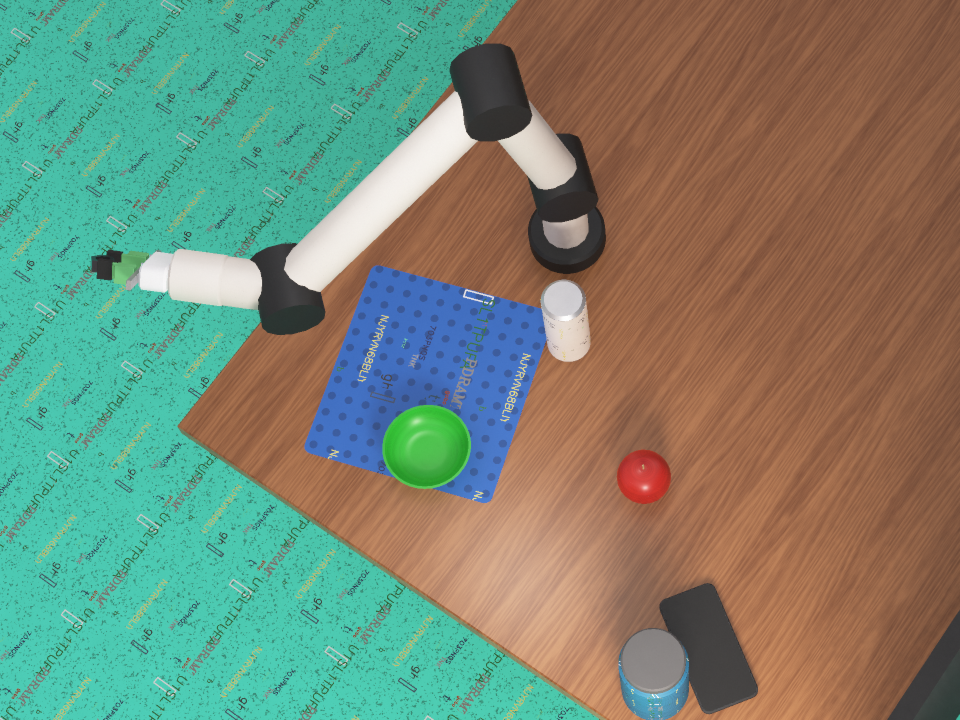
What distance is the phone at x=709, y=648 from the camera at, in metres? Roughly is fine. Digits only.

2.5

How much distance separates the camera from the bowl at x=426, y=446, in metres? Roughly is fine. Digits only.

2.6

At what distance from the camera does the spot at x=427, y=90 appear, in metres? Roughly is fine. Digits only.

3.6

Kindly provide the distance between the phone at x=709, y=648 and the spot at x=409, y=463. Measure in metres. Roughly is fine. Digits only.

0.4

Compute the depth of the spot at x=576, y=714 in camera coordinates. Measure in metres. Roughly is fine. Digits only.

3.2

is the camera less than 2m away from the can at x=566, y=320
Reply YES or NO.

NO.

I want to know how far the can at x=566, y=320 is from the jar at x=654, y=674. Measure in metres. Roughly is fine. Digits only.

0.4

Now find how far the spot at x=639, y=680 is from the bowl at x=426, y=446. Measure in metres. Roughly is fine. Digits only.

0.4

